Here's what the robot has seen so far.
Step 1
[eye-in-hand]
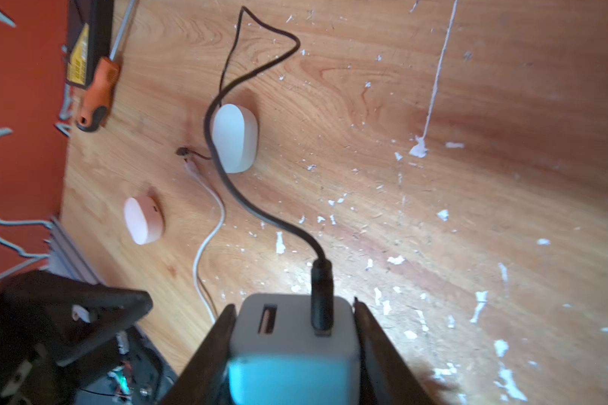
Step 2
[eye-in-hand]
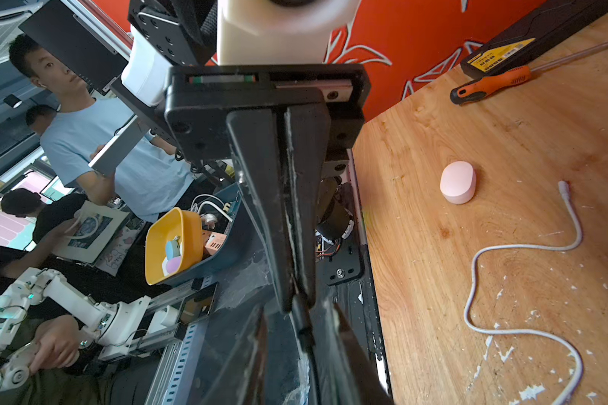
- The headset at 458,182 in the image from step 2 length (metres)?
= 0.061
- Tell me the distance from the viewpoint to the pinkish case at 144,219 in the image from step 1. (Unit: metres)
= 0.308
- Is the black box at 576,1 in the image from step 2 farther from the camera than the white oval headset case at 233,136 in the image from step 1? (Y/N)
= Y
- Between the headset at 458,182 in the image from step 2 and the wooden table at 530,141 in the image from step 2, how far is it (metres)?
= 0.111
